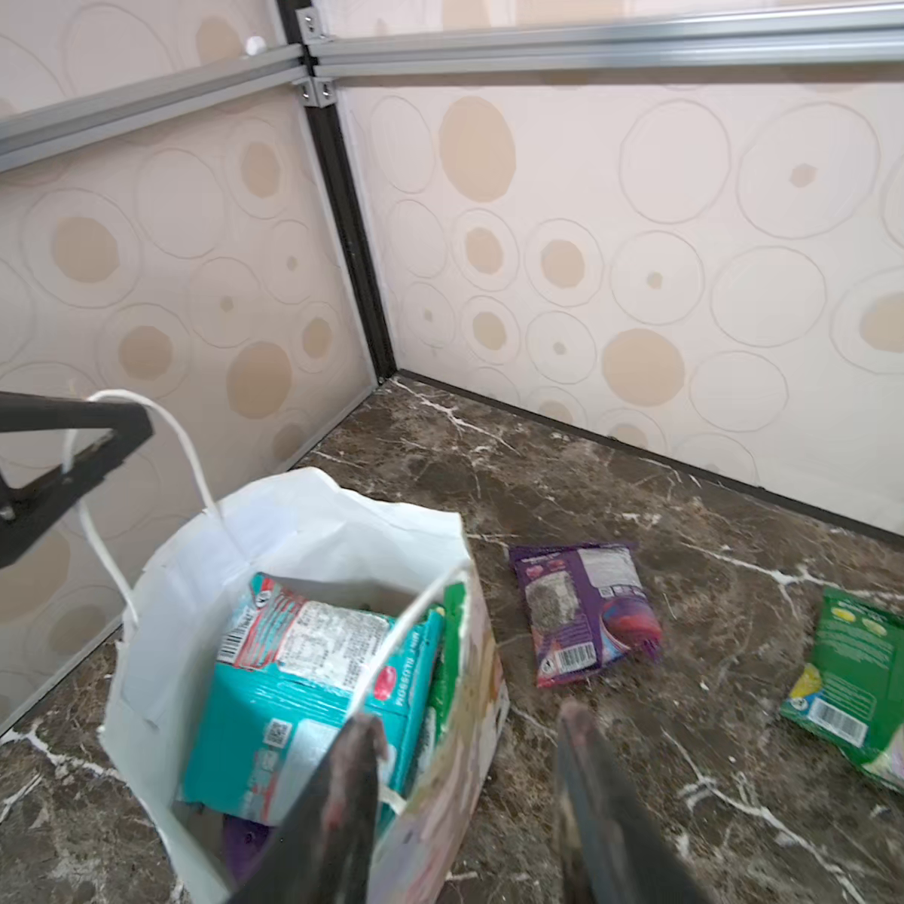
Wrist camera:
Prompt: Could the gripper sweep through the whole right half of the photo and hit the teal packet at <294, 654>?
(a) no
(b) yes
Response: a

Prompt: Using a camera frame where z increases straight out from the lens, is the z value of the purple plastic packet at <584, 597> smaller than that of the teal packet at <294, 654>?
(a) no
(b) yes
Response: a

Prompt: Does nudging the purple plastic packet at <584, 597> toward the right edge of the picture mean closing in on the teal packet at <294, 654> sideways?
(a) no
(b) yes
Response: a

